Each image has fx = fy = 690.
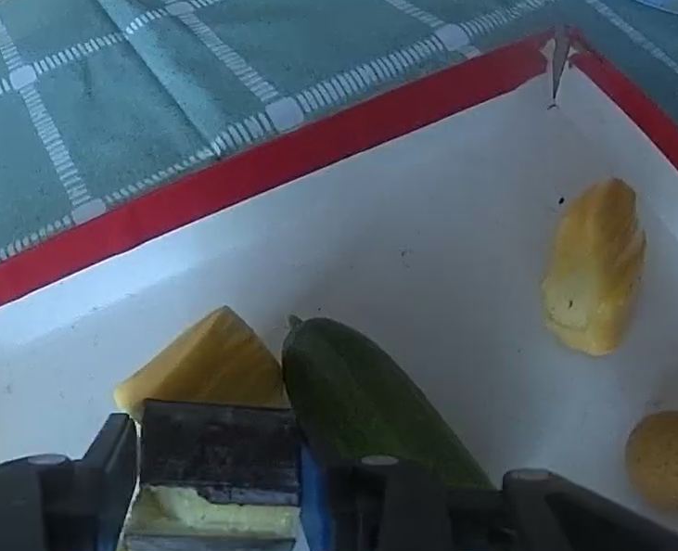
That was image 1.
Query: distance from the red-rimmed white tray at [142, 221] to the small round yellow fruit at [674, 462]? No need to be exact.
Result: 178 millimeters
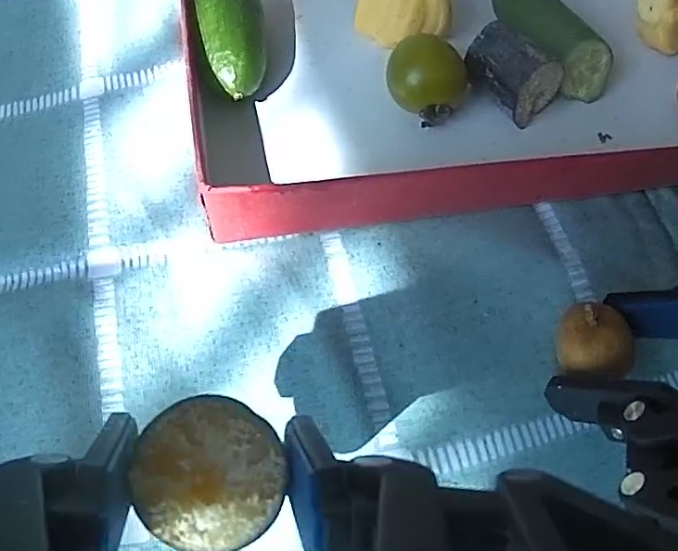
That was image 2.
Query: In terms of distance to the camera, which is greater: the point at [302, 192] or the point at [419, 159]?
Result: The point at [419, 159]
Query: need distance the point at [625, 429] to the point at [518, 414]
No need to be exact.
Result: 55 millimeters
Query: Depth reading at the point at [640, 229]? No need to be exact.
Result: 276 millimeters
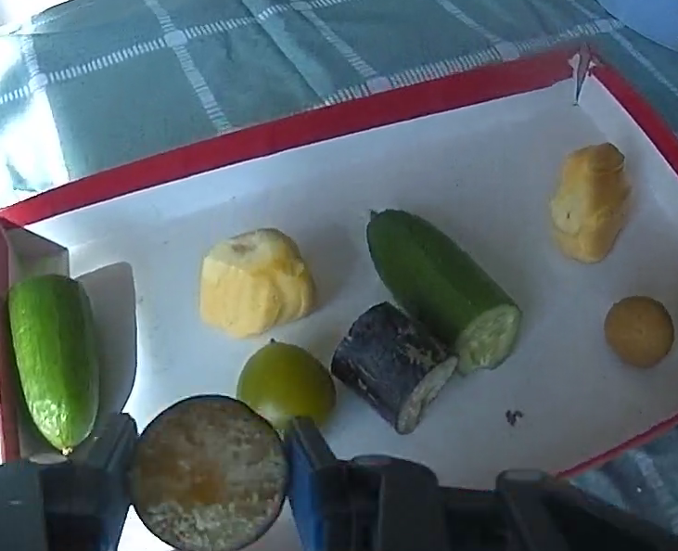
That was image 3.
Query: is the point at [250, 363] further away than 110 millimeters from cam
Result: Yep
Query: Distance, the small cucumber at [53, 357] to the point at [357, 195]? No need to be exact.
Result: 156 millimeters
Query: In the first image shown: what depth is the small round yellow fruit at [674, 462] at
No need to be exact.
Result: 170 millimeters
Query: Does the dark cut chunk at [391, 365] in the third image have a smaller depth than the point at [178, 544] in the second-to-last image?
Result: Nope
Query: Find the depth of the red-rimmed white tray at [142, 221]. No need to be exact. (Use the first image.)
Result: 216 millimeters
